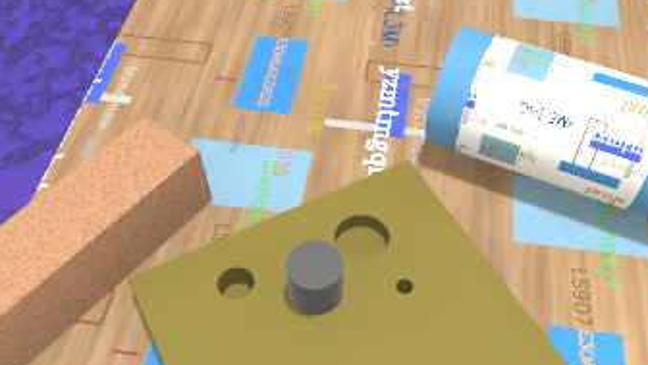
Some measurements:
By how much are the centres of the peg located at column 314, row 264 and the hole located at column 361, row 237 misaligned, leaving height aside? 3.2 cm.
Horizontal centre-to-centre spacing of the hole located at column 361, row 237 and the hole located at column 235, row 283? 5.5 cm.
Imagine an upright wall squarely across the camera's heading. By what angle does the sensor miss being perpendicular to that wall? 39°.
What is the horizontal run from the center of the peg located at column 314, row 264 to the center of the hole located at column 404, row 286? 3.5 cm.
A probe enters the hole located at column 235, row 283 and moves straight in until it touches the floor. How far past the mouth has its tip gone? 1.3 cm.
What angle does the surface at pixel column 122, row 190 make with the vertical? 90°.
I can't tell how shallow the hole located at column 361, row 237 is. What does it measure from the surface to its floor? 0.9 cm.
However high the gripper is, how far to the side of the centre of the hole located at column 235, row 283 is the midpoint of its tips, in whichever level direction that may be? 11.1 cm.
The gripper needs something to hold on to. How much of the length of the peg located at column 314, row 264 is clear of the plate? 2.0 cm.
